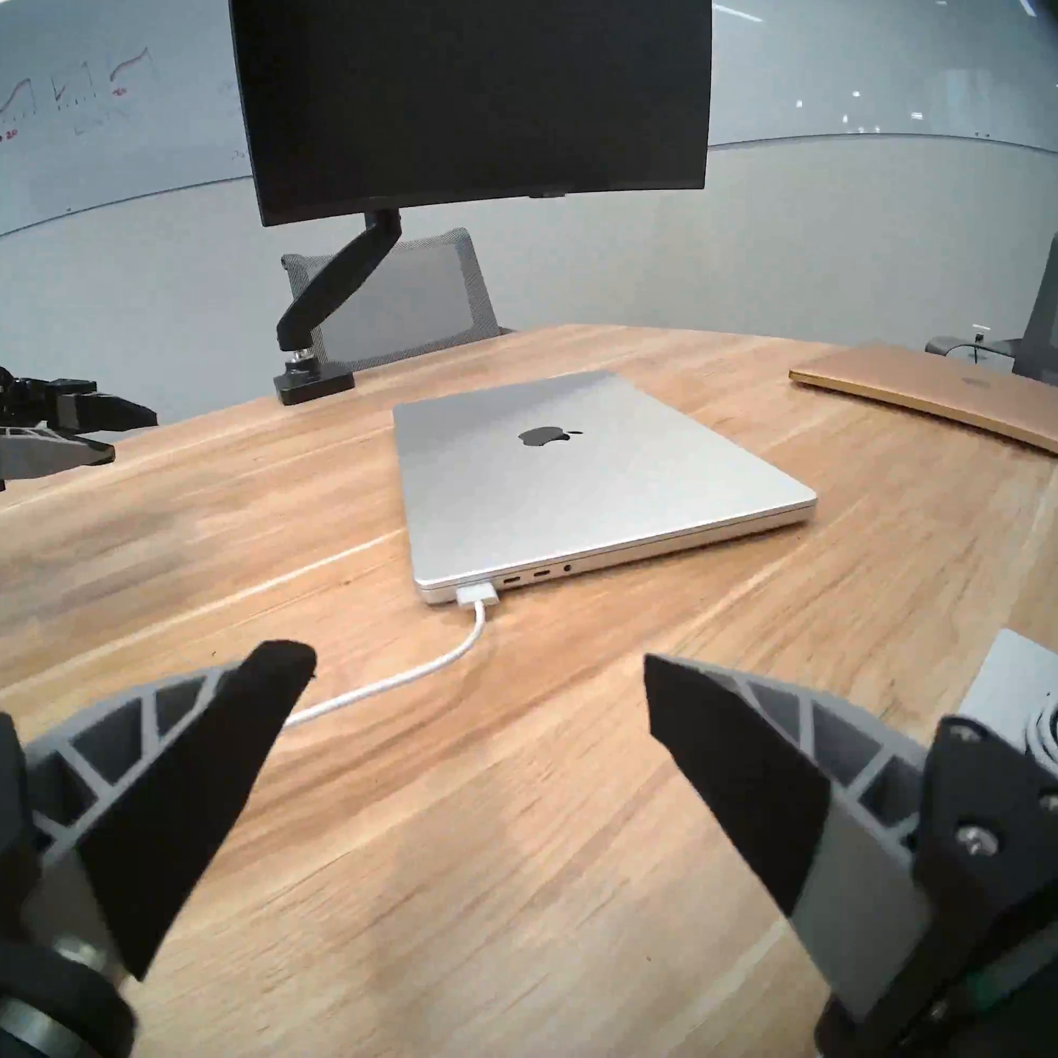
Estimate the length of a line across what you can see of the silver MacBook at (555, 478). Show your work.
Real size ≈ 21.6 cm
Edges: (405, 506), (737, 446)
Size in the image = sqrt((737 - 405)^2 + (506 - 446)^2) = 337 px
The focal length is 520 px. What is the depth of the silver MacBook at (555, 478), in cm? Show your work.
Distance = focal length * real size / size in the image = 520 * 21.6 / 337 = 33.3 cm
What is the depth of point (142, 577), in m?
0.316
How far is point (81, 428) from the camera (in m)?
0.355
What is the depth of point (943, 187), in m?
1.401
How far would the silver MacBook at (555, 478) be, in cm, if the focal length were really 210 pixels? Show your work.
Distance = focal length * real size / size in the image = 210 * 21.6 / 337 = 13.5 cm
